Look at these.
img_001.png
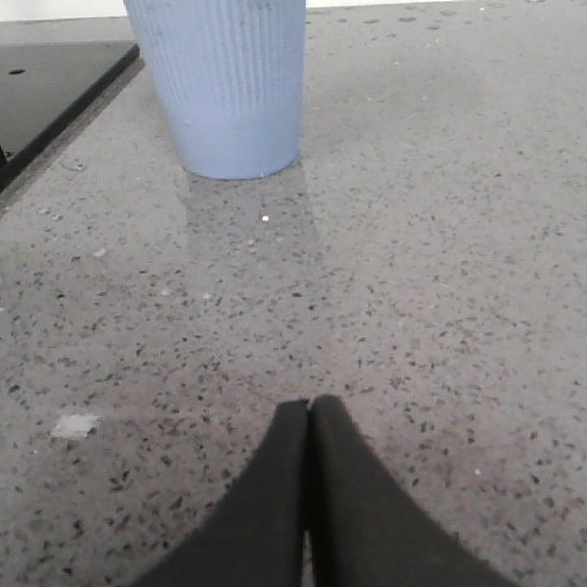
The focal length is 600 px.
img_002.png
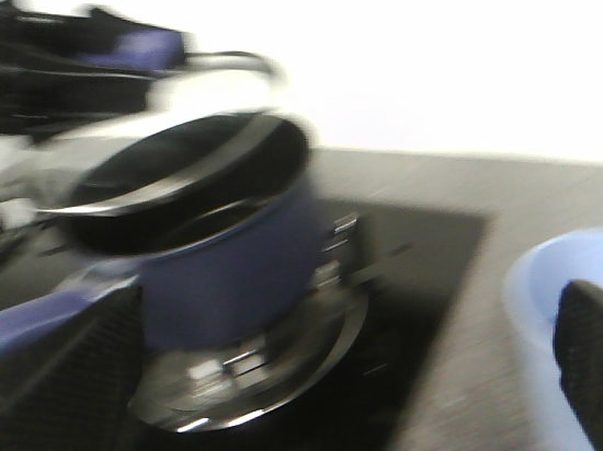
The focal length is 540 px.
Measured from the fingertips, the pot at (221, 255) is 190 mm away.
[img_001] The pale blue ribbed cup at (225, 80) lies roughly 166 mm from the fingertips.
